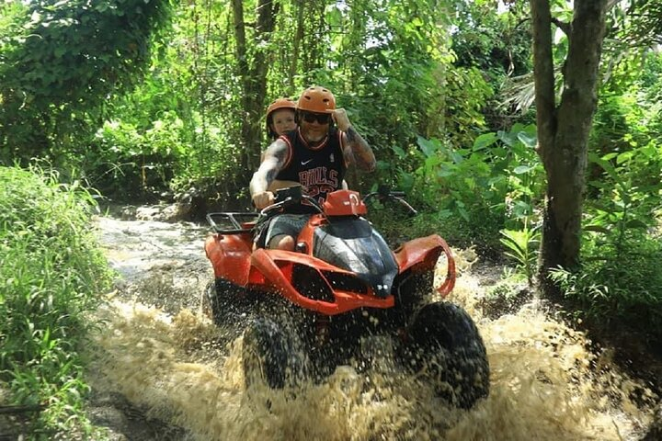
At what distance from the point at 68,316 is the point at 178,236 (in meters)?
5.43

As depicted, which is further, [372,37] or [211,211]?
[211,211]

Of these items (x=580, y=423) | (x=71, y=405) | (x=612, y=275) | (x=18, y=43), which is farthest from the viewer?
(x=18, y=43)

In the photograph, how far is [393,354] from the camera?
326 centimetres

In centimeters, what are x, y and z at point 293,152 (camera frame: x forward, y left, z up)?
(423, 25, 45)

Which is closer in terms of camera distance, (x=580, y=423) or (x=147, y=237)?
(x=580, y=423)

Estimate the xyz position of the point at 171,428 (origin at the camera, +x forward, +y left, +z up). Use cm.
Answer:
(315, 79, -103)

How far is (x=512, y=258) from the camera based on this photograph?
6031 mm

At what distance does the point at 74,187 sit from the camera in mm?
4387

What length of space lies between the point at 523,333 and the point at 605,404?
823 millimetres

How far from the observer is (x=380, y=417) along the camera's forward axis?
120 inches

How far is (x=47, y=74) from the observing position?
5406mm

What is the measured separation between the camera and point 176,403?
11.0ft

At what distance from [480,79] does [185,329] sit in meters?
6.06

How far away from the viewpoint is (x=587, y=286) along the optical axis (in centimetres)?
414

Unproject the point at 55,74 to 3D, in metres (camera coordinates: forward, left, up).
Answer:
(5.41, 2.34, 1.24)

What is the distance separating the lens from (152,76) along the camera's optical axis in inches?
391

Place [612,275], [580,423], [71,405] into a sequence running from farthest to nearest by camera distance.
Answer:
[612,275], [580,423], [71,405]

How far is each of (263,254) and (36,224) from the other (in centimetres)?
163

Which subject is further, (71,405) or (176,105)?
(176,105)

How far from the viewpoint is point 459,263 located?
582 centimetres

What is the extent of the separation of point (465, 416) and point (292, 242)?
1.30 meters

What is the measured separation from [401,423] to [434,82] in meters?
6.10
